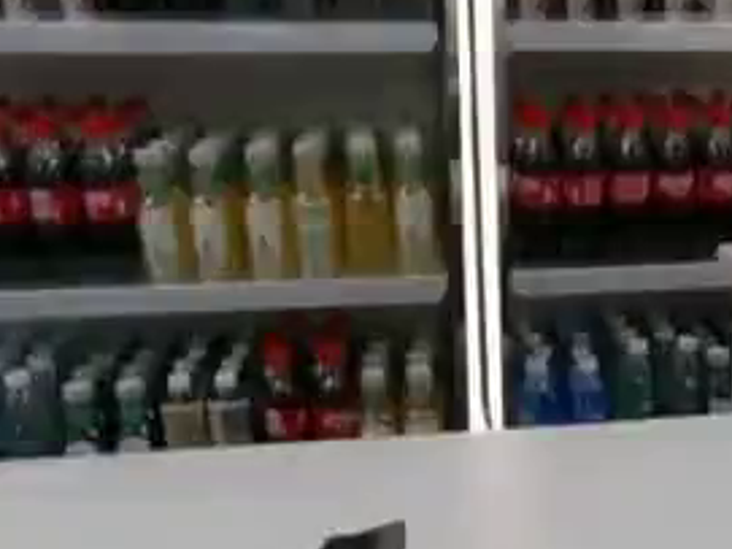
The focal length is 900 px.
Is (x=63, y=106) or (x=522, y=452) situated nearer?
(x=522, y=452)

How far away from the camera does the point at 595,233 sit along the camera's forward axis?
1.36 m

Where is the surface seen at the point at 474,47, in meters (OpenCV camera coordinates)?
(0.140, -0.287, 1.158)

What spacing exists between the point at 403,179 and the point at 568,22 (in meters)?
0.33

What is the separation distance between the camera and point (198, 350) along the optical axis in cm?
154.4

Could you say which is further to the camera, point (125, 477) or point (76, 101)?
point (76, 101)

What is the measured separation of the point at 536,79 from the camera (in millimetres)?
1584

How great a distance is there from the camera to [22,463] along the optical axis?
0.63 m

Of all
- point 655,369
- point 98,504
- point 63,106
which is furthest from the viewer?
point 63,106

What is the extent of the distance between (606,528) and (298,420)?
0.96m

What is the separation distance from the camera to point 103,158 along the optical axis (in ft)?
4.51

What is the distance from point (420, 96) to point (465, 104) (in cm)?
51.9

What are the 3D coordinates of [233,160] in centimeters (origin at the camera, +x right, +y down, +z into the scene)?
(-18.3, -16.3, 139.9)

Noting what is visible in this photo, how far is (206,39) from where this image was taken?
1.32 meters

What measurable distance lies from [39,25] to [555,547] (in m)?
1.11

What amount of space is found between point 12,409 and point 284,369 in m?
0.39

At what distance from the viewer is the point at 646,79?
159.0 cm

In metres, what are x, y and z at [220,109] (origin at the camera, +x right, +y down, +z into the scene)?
(-0.241, -0.283, 1.679)

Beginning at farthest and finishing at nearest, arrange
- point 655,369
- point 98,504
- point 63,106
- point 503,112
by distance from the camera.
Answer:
point 63,106
point 655,369
point 503,112
point 98,504

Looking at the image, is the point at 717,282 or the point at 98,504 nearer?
the point at 98,504

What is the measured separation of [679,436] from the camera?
58.0cm

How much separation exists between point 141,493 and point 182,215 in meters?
0.84

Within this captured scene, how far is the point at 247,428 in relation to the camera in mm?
1422
